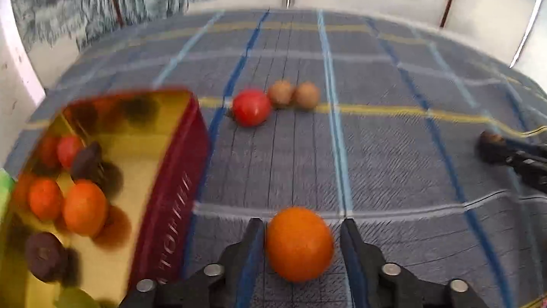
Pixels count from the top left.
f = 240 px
Input: If the robot picked up the orange @ x=300, y=249 and carried it to the red tomato @ x=251, y=107, would that object end up farther from the camera or closer to it than where it started?
a: closer b: farther
Output: b
Input: Is the red tomato @ x=251, y=107 too wide to fit between gripper fingers that open to 8 cm?
a: No b: Yes
Output: a
Input: In the image, should the red tomato @ x=251, y=107 move up or down to reach the orange @ x=300, y=249?
a: up b: down
Output: b
